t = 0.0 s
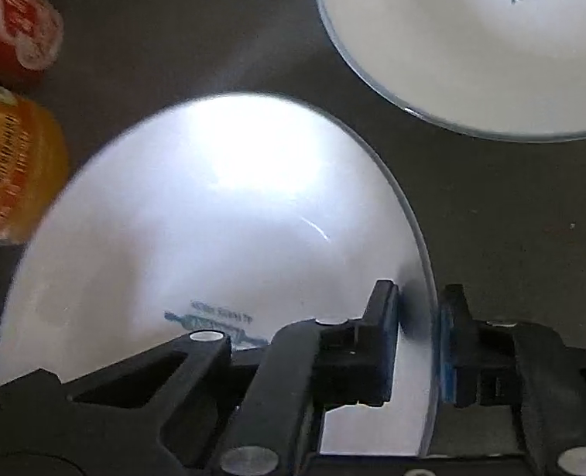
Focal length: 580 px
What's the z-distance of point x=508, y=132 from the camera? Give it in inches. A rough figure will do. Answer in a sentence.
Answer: From the lens, point x=508, y=132 is about 6 in away.
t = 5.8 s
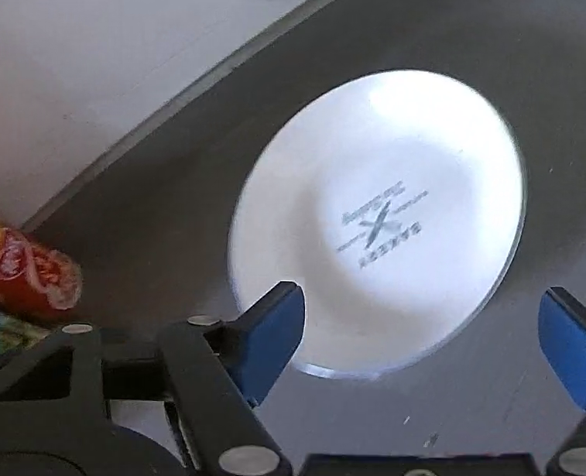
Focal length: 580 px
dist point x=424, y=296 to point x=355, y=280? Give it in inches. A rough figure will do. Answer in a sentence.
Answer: The distance from point x=424, y=296 to point x=355, y=280 is 2 in.
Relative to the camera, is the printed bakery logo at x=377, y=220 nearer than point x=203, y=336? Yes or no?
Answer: No.
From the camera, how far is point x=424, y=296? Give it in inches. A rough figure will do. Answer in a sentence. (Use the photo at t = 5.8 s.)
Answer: The z-distance from the camera to point x=424, y=296 is 11 in.
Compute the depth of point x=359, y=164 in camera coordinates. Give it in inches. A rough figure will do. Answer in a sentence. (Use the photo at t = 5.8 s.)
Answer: As far as I can tell, point x=359, y=164 is 14 in from the camera.
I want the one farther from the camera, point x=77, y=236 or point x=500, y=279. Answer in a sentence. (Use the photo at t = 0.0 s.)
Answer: Of point x=77, y=236 and point x=500, y=279, the one with the larger depth is point x=77, y=236.
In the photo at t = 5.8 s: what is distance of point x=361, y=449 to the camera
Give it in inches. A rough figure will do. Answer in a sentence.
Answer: The range from the camera to point x=361, y=449 is 11 in.
